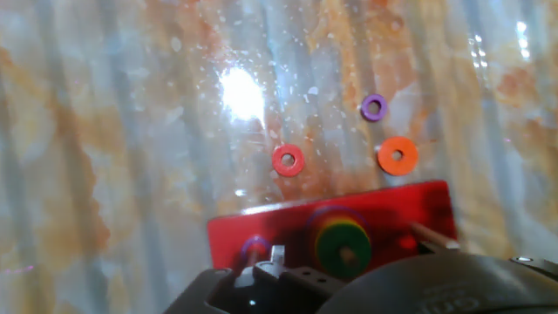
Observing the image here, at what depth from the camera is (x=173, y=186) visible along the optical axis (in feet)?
0.97

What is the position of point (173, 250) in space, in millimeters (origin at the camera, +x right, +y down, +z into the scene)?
(-83, 69, 296)

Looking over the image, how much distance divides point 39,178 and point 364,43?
0.862ft

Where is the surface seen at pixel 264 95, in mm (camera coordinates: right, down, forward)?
(-15, -48, 299)

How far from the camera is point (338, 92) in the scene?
30.2 centimetres

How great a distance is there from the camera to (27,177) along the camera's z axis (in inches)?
11.48

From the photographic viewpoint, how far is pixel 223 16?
29.8cm

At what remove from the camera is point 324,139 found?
30.1 centimetres

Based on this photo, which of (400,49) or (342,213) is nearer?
(342,213)

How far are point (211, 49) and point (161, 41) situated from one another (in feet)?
0.12

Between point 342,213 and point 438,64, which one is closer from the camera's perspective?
point 342,213

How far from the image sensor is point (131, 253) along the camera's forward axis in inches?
11.60

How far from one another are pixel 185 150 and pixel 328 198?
114 mm

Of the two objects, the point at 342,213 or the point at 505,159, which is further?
the point at 505,159

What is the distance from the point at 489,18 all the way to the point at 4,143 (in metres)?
0.38

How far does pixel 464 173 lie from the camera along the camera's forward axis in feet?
1.00

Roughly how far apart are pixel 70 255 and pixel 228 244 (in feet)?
0.39

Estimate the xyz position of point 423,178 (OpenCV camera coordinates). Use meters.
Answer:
(0.106, 0.015, 0.303)

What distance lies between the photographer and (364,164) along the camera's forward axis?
0.991 ft

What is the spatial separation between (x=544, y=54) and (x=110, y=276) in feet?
1.23

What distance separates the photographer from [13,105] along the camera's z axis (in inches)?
11.46
